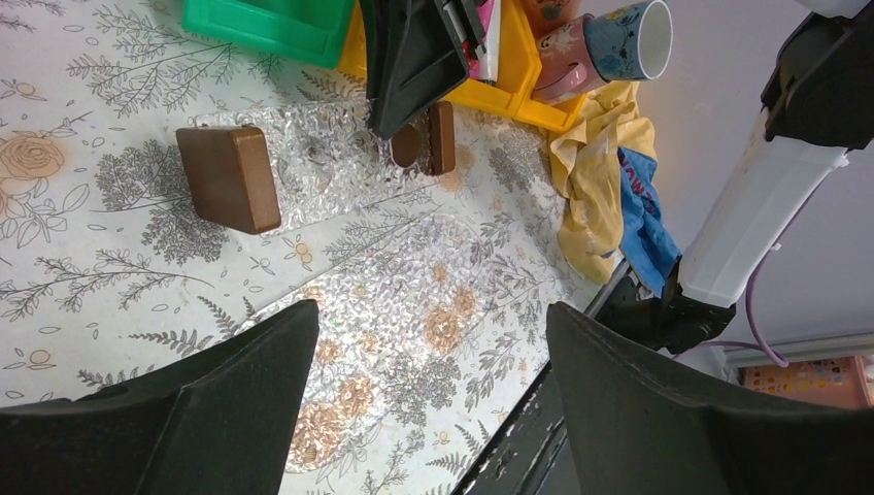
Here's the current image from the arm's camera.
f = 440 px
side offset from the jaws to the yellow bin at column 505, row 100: Right: 0.08 m
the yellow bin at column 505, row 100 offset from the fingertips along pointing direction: 0.40 m
